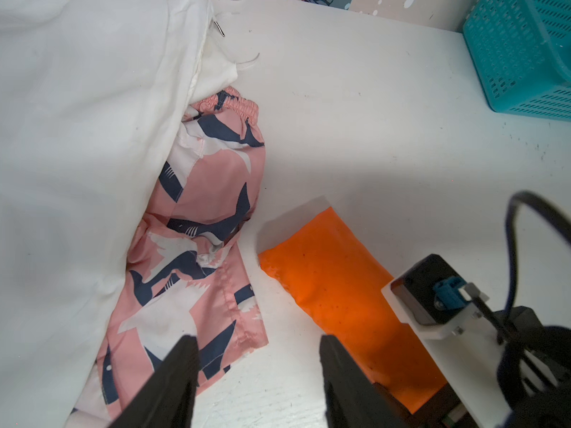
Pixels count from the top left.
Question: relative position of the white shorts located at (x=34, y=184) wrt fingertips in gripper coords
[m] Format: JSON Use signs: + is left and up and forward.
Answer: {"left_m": 0.191, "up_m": 0.015, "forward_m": 0.126}

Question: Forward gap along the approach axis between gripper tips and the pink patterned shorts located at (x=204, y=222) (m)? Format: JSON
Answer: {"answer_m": 0.146}

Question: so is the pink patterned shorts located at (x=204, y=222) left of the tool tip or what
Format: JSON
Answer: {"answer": true}

